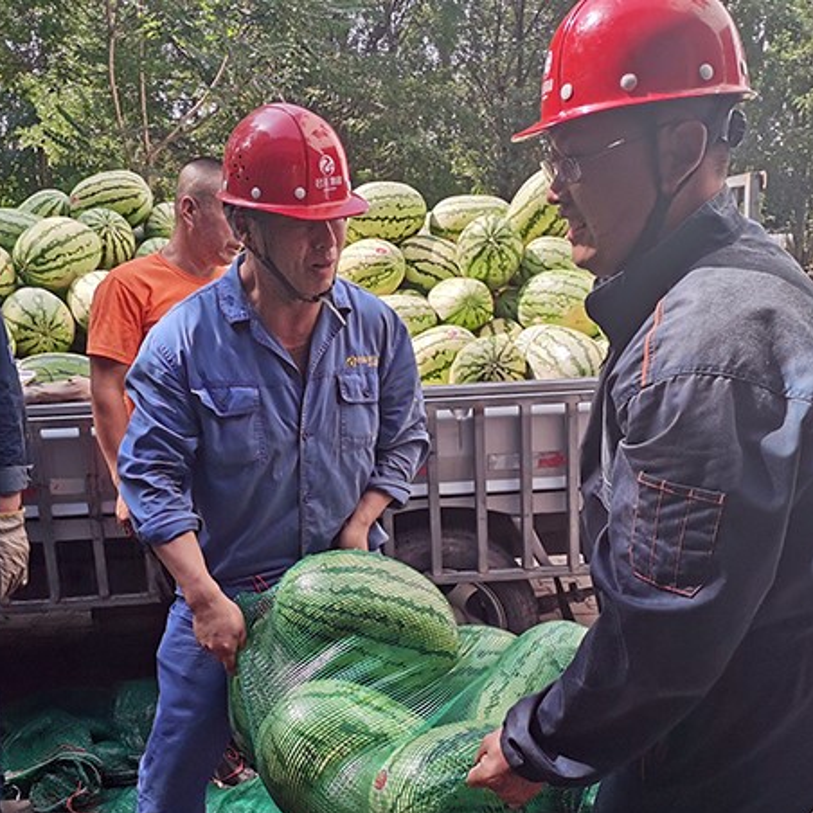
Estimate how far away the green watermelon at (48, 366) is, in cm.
505.1
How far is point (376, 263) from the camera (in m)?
5.859
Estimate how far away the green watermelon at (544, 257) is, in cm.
600.4
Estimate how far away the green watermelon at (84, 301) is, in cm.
558.4
